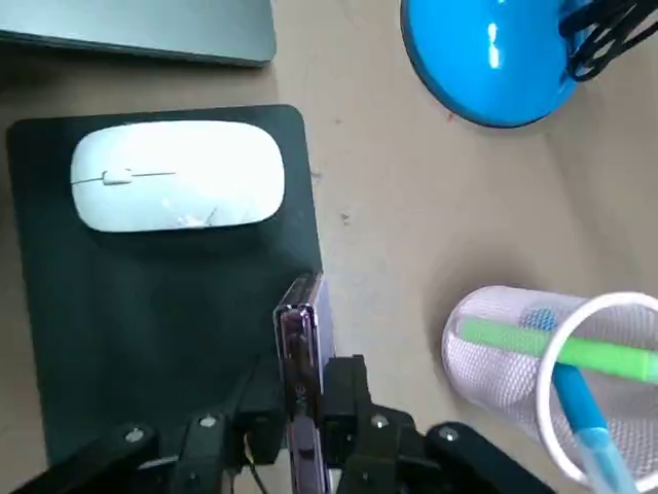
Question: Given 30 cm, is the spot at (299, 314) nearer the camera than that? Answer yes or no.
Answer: yes

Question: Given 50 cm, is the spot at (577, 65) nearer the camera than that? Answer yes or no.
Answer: yes

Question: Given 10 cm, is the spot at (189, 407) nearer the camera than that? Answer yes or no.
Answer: no

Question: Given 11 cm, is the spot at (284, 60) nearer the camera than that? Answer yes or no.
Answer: no

